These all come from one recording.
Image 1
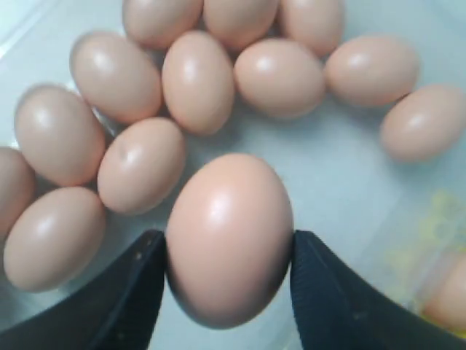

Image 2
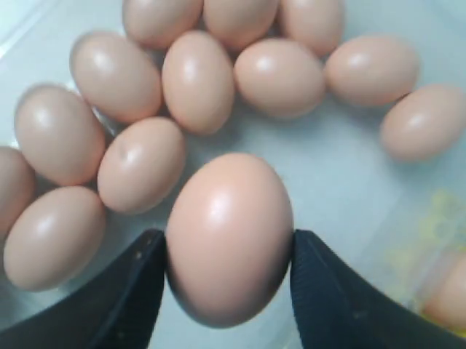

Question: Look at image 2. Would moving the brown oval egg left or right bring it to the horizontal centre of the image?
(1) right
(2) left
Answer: 1

